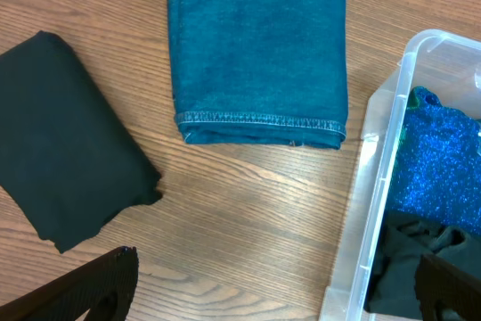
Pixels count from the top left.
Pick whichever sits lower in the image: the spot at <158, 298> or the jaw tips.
the spot at <158, 298>

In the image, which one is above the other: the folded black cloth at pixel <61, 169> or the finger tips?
the folded black cloth at pixel <61, 169>

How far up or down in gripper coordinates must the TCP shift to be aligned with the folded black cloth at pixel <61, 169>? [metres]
0.081 down

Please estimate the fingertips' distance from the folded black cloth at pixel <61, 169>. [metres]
0.338

